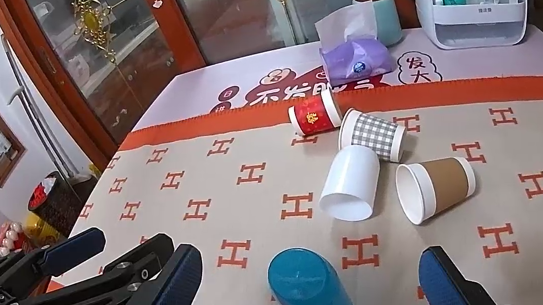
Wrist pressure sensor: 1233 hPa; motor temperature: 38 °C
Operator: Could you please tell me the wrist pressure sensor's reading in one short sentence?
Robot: The wrist pressure sensor reads 1233 hPa.
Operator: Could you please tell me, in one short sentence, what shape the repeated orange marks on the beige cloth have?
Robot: They are shaped like the letter H.
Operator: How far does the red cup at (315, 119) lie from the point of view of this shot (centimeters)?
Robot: 51 cm
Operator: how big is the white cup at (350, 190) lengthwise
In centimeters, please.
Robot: 10 cm
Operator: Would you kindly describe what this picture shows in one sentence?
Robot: A gripper is over a table with a patterned beige and orange cloth, where several cups are lying on their sides near a blue rounded object, with a purple package and a glass-fronted wooden cabinet behind.
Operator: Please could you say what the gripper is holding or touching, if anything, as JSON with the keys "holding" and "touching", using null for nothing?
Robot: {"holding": null, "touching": null}
